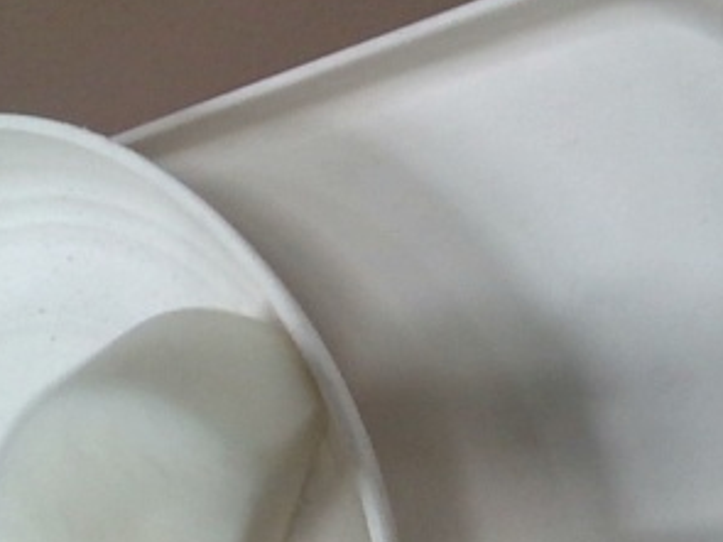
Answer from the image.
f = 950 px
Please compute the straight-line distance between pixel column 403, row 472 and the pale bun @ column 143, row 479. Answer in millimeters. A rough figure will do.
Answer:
approximately 49 millimetres
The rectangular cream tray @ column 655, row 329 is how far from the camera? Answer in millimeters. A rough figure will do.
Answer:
approximately 161 millimetres
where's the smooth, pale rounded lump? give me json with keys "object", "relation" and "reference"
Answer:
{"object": "pale rounded lump", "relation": "in", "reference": "round white bowl"}
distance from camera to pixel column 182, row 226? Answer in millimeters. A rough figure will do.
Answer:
approximately 191 millimetres
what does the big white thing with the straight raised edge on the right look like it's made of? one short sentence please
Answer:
it looks like molded paper pulp or a similar fiber material.
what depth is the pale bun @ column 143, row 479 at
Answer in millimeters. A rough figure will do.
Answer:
approximately 171 millimetres
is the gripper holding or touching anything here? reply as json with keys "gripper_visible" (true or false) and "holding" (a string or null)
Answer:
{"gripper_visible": false, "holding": null}
